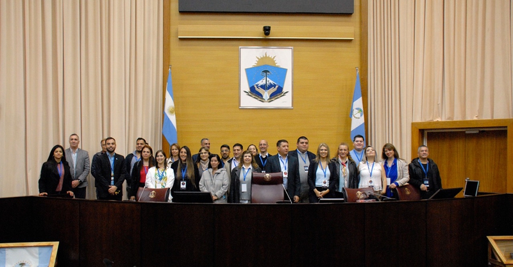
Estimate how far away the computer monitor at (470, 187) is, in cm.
537.1
